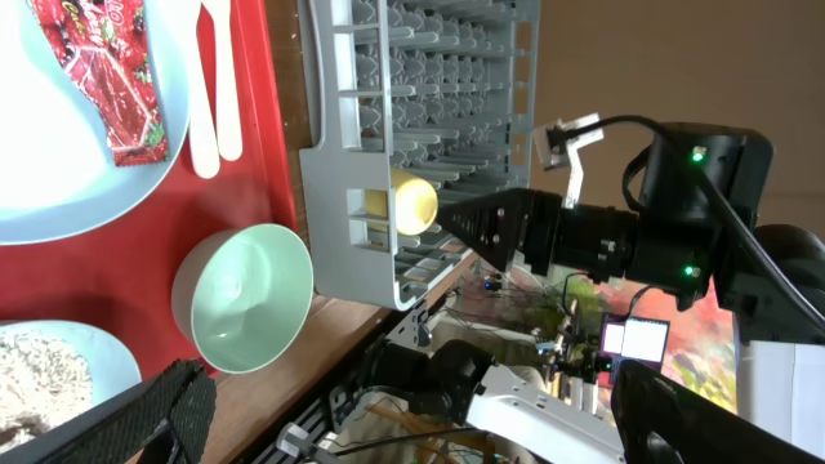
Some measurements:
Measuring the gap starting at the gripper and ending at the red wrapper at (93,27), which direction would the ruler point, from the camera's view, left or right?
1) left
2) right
1)
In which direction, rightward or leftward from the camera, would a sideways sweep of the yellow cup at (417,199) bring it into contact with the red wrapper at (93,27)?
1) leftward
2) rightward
1)
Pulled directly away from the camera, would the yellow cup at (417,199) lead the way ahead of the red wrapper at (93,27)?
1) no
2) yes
2)
